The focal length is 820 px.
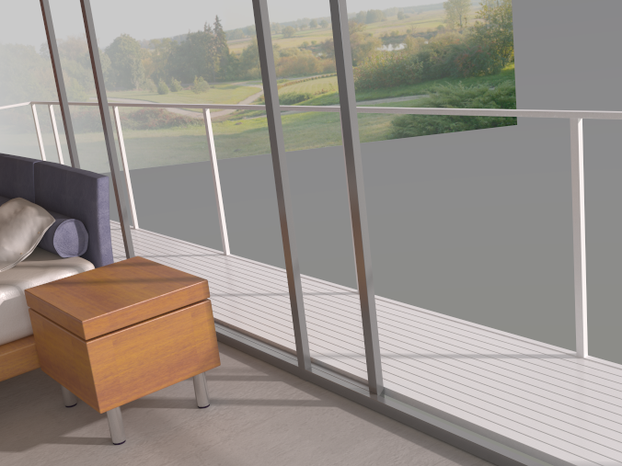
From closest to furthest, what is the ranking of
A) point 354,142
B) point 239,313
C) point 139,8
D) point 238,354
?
point 354,142 → point 238,354 → point 239,313 → point 139,8

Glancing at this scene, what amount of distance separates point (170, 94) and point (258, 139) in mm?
2873

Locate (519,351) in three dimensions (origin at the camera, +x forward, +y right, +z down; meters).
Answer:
(3.51, 0.88, 0.50)

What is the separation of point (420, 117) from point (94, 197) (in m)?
20.7

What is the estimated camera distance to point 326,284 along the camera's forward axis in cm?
463

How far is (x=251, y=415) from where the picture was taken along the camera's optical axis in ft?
11.0

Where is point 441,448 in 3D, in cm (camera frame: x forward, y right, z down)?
(297, 47, 78)

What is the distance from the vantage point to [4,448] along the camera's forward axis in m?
3.30

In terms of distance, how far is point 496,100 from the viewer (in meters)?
23.8

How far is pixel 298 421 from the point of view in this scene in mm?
3268

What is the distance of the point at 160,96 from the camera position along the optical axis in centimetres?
2380

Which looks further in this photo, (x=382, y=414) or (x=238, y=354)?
(x=238, y=354)

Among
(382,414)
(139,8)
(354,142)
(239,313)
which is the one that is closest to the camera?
(354,142)

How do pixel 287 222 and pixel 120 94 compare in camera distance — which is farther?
pixel 120 94

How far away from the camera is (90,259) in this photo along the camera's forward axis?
13.1ft

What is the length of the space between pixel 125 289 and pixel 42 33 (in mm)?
22035

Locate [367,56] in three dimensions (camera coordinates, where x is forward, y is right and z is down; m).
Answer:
(23.47, 1.61, -5.04)

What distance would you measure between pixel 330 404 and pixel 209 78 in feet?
69.4

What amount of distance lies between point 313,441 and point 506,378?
2.68 feet

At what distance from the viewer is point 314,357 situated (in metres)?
3.68

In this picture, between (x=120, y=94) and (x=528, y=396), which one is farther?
(x=120, y=94)

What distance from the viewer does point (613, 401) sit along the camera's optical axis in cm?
302

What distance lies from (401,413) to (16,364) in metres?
1.70
